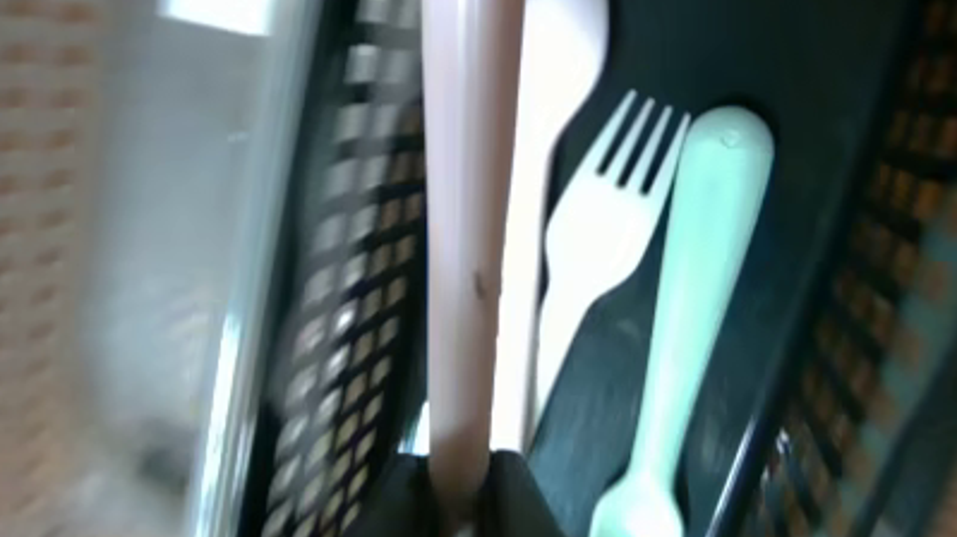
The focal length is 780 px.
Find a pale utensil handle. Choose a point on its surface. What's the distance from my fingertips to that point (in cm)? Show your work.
Where the fingertips would meet: pixel (449, 514), depth ≈ 9.5 cm
Pale utensil handle: pixel (727, 149), depth ≈ 19.4 cm
Forward = object depth - fingertip depth = 19.4 - 9.5 = 9.9 cm
Right of the fingertips ≈ 6.9 cm
Down from the fingertips ≈ -5.5 cm
Straight-line distance = sqrt(forward^2 + right^2 + down^2) = sqrt(9.9^2 + 6.9^2 + (-5.5)^2) = 13.3 cm
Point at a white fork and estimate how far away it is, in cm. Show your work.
Pixel: (605, 219)
Opposite edges: (545, 240), (624, 279)
Span in pixels = sqrt((624 - 545)^2 + (279 - 240)^2) = 88 px
True span ≈ 2.4 cm
Depth = focal length * true span / span in pixels = 780 * 2.4 / 88 = 21.3 cm
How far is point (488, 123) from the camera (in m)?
0.08
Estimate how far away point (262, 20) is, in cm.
24.0
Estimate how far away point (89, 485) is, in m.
0.29
